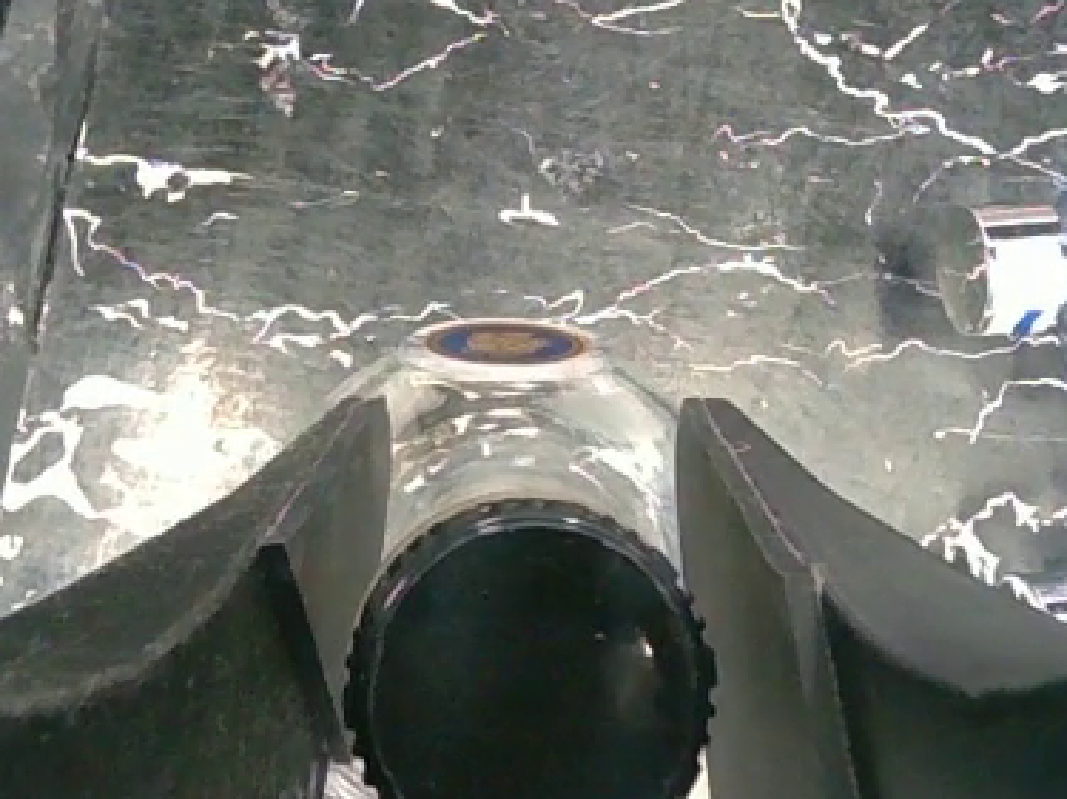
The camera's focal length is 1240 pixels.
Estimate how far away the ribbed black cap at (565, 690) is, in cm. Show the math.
Actual size ~ 2.8 cm
Edges: (348, 690), (709, 690)
Apparent size = 709 - 348 = 361 px
Depth = focal length * actual size / apparent size = 1240 * 2.8 / 361 = 9.6 cm
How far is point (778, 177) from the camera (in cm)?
36.6
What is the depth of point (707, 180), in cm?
36.5
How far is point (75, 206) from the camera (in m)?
0.353
